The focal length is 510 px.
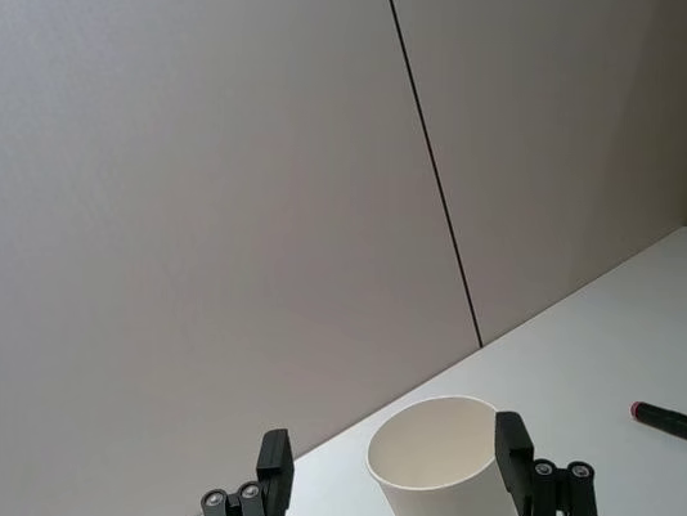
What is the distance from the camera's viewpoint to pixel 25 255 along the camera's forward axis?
0.395 meters

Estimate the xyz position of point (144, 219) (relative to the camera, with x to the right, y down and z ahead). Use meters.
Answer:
(-0.164, -0.032, 0.429)

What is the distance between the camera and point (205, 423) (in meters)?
0.468

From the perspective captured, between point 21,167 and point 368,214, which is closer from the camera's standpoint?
point 21,167

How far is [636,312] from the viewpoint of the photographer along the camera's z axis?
567 mm

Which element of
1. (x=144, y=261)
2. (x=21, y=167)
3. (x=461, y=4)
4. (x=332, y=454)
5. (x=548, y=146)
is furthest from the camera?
(x=548, y=146)

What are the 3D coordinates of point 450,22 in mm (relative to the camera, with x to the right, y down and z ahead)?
(114, -248, 532)

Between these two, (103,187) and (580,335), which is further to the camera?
(580,335)

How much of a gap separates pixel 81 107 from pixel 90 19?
0.066 metres

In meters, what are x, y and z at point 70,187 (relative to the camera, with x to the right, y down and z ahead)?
(-0.211, -0.054, 0.404)

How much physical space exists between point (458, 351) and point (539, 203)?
0.209m

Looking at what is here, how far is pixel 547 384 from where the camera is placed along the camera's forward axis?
0.493 metres

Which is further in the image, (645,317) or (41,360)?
(645,317)

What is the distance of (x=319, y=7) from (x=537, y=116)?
11.35 inches

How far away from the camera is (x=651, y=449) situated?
374mm

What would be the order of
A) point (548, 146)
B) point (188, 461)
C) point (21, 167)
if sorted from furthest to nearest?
point (548, 146) > point (188, 461) > point (21, 167)

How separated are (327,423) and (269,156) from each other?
274 mm

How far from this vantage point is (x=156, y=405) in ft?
1.469

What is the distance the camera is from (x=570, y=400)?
457 millimetres

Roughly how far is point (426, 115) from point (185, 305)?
1.011 ft

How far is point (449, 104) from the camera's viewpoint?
0.545 meters

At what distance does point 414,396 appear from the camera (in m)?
0.546

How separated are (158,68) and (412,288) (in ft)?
1.048
